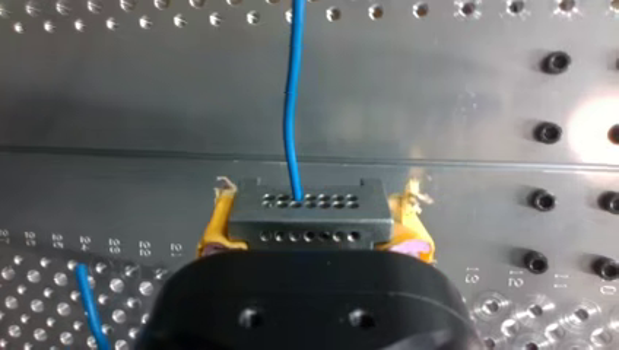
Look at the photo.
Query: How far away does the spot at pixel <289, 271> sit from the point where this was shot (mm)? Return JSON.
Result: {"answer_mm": 80}
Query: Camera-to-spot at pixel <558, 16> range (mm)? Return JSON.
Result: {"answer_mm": 188}
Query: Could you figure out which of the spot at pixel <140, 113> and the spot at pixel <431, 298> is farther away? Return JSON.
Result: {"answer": "spot at pixel <140, 113>"}
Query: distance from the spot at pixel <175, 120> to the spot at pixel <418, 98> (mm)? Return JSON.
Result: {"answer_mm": 128}
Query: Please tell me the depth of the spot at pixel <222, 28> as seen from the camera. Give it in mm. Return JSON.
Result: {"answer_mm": 223}
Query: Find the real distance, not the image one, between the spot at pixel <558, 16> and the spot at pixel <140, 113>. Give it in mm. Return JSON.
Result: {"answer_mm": 209}
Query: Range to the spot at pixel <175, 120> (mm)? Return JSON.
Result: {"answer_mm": 237}
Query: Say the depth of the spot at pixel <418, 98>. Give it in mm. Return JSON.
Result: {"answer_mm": 207}
